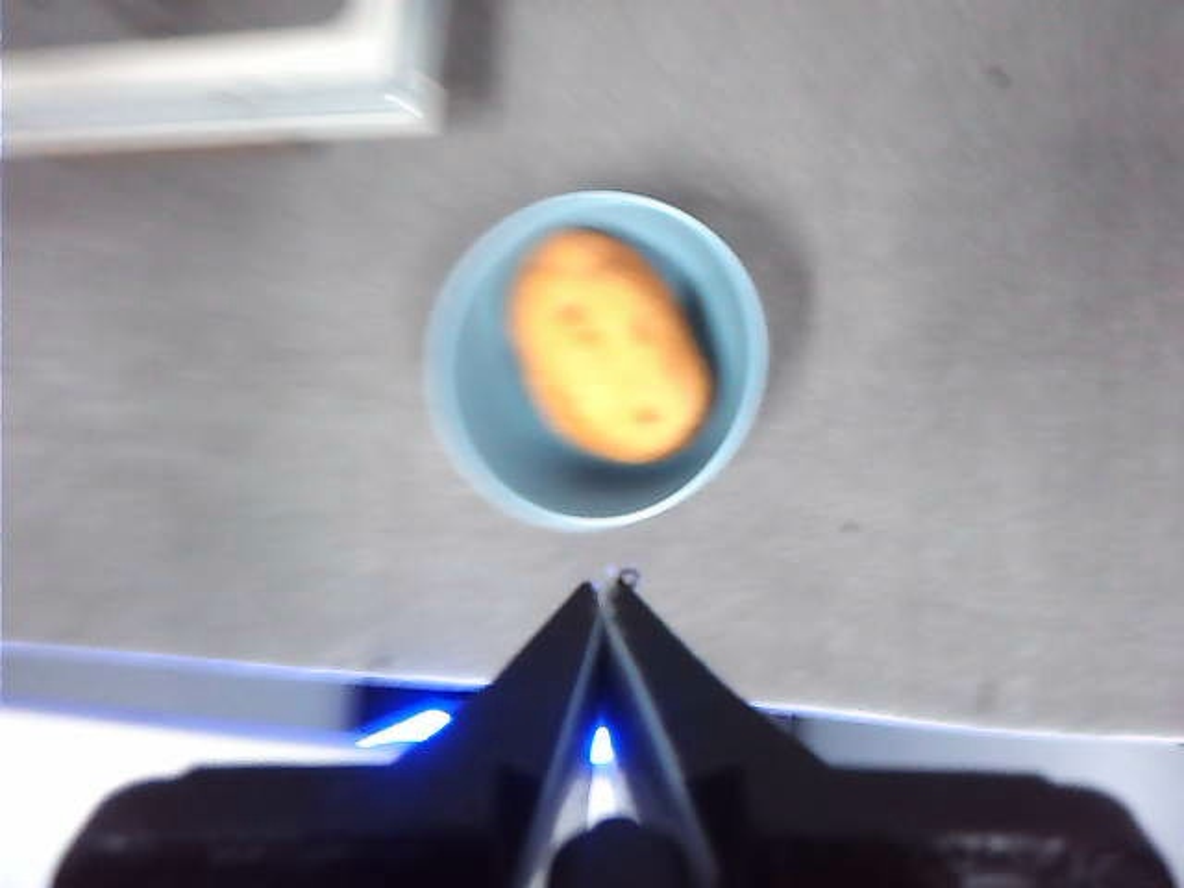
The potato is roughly 0.065m across.
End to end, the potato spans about 0.093m.
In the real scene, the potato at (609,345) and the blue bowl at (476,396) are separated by 0.061m, point to point.
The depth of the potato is 0.296m.
